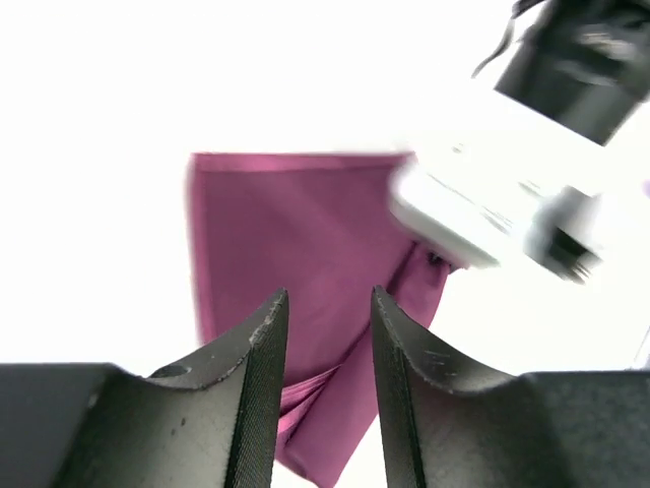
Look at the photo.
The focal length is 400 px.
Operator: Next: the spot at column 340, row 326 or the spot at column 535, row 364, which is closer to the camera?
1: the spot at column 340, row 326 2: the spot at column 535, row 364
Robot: 1
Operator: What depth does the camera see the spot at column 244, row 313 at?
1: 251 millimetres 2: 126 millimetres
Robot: 1
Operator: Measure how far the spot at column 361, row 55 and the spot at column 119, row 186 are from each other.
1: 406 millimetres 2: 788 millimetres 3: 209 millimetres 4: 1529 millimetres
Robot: 3
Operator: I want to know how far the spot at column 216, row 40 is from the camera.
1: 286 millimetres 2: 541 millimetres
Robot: 1
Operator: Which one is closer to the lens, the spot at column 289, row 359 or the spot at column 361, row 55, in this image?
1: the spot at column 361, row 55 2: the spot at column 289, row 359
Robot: 2
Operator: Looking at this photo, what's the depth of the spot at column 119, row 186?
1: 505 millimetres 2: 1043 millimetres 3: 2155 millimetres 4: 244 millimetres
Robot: 4
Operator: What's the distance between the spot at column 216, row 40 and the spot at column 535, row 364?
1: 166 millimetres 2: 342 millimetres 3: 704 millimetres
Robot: 2
